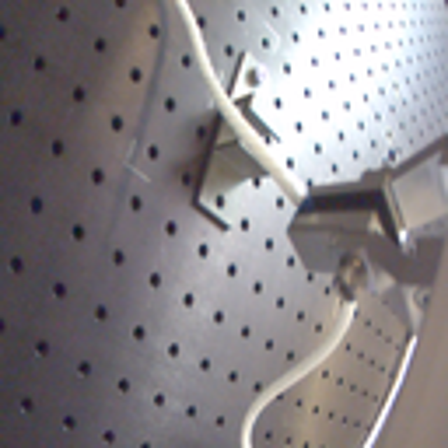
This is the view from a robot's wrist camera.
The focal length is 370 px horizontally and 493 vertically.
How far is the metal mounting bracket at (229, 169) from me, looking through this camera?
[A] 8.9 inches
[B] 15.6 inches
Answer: [A] 8.9 inches
